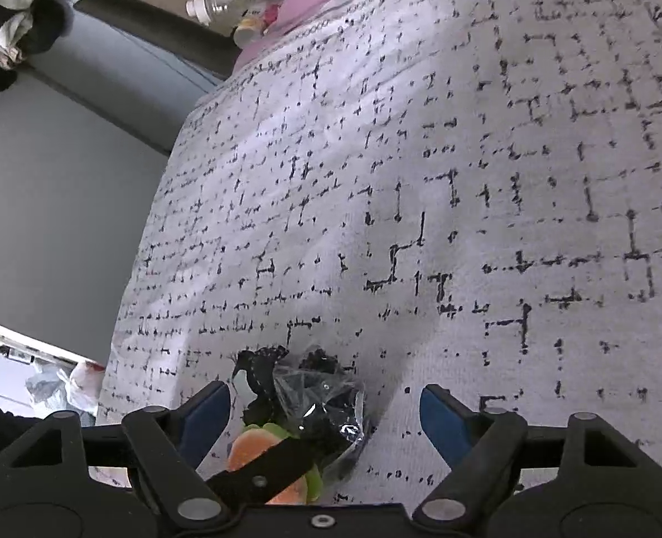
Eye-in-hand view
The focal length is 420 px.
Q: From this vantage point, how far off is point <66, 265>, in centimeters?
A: roughly 126.1 centimeters
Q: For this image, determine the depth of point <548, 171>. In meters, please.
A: roughly 0.195 meters
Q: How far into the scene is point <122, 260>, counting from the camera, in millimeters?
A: roughly 1440 millimeters
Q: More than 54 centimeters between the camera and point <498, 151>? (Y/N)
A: N
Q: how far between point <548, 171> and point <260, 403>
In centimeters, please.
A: roughly 21.7 centimeters
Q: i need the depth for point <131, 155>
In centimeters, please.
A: roughly 152.0 centimeters
